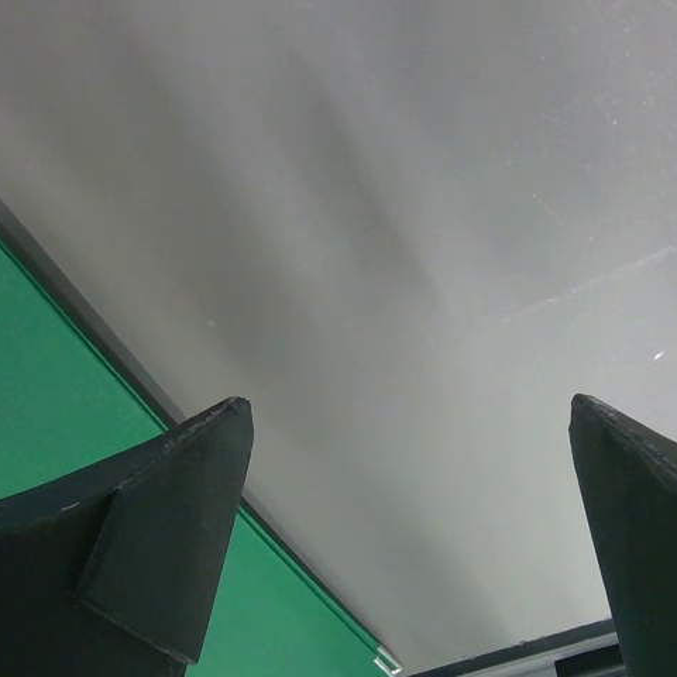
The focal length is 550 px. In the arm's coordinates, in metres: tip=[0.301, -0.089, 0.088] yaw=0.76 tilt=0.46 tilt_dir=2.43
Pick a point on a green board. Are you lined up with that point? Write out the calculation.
Green board: at (20, 363)
Going straight down, the gripper lands at: (420, 312)
Offset right in the picture ≈ -0.155 m
Offset up in the picture ≈ -0.013 m
Picture right, in the arm's axes = (cos(yaw), sin(yaw)) = (cos(0.76), sin(0.76)) = (0.725, 0.689)
Picture up, in the arm's axes = (-sin(yaw), cos(yaw)) = (-0.689, 0.725)
Move = offset right * picture right + offset up * picture up = -0.155 * (0.725, 0.689) + (-0.013) * (-0.689, 0.725) = (-0.103, -0.116) m
Target = tip + move = (0.301, -0.089) + (-0.103, -0.116) = (0.198, -0.205) m
Length of the move = sqrt((-0.103)^2 + (-0.116)^2) = 0.155 m
Lined up (within 0.02 m)? 0.155 >= 0.02, so no
